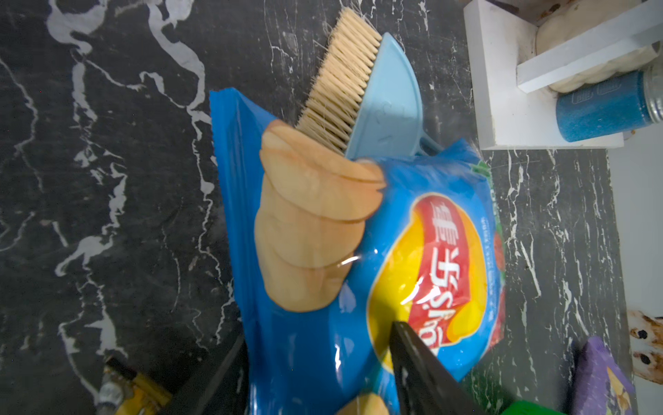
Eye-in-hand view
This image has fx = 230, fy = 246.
Input: How much farther forward along the tool axis is the blue dustpan located at (387, 131) than the fingertips? Report lengths in meters. No need to be exact. Just the number.
Output: 0.13
Input: Which side of the fingers is the blue dustpan located at (387, 131) on, and how far over? Report lengths in meters. No need to be exact. Just the number. Positive means right.
Output: +0.05
Input: Which direction along the image's vertical axis must the gripper shift to point at the blue dustpan located at (387, 131)?
Output: up
